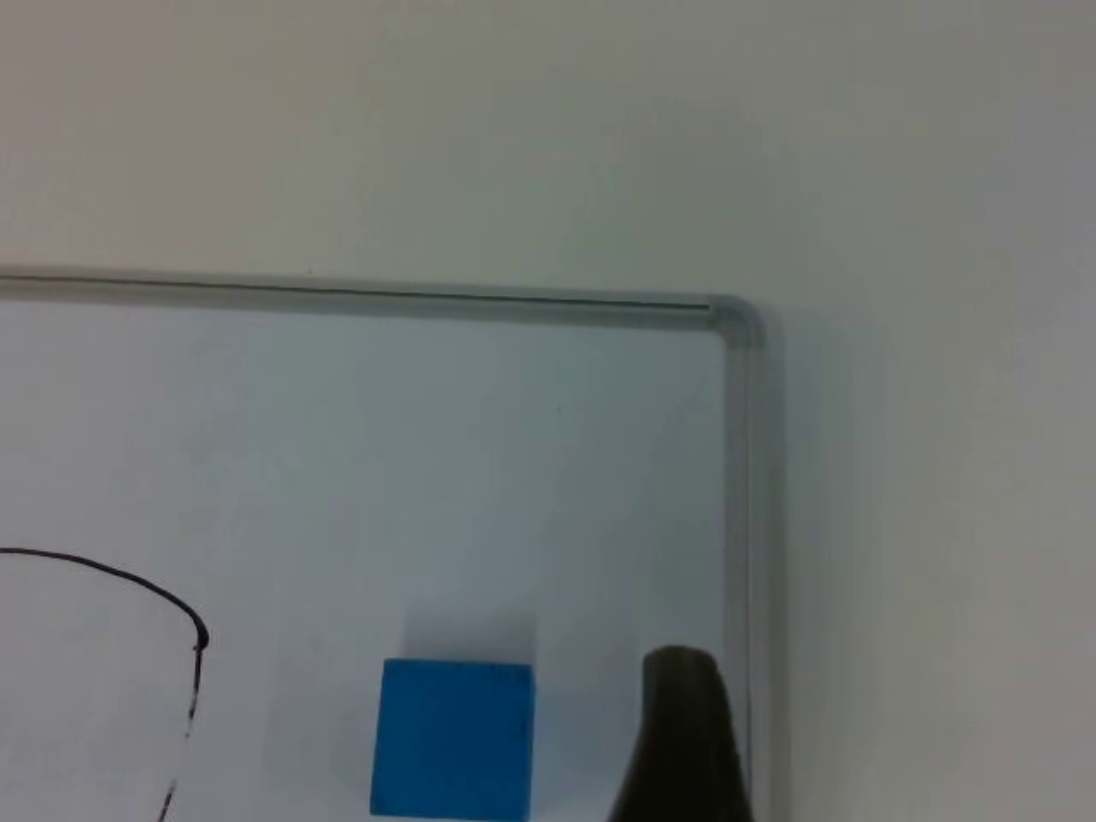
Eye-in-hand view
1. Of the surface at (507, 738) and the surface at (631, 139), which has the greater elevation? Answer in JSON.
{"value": "surface at (507, 738)"}
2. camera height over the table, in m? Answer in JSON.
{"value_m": 0.406}
